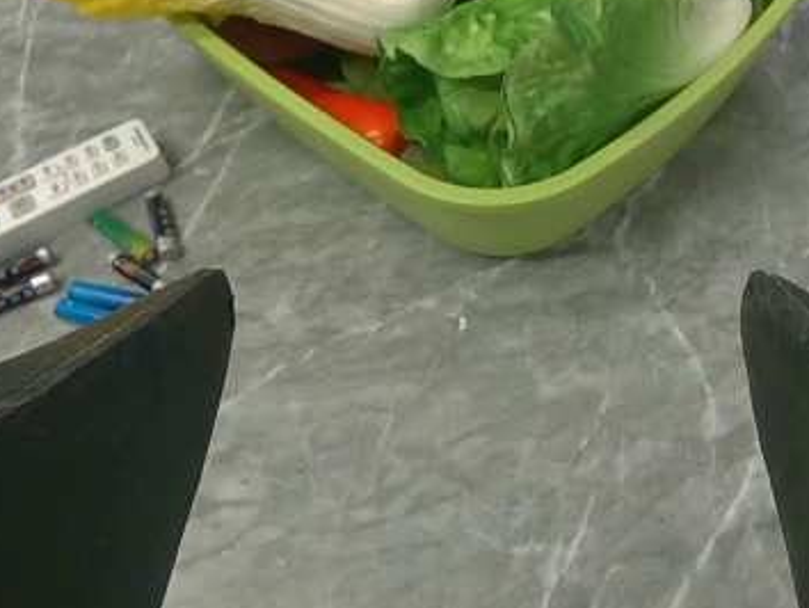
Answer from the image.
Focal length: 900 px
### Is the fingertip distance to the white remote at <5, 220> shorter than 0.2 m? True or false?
false

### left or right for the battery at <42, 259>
left

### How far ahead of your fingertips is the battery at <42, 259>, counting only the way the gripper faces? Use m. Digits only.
0.174

